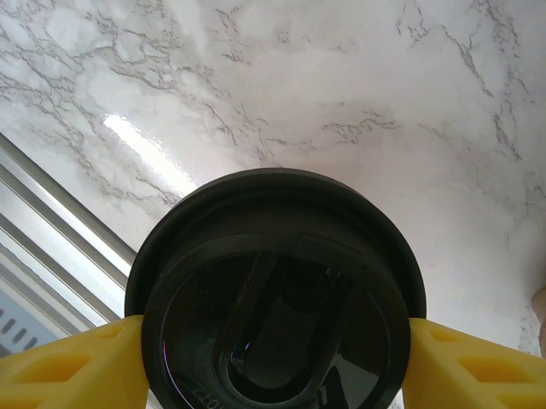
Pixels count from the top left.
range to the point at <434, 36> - 0.18m.
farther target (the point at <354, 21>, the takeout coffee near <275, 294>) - The point at <354, 21>.
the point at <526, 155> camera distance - 0.19m.
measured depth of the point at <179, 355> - 0.09m.
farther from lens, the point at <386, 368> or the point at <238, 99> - The point at <238, 99>.
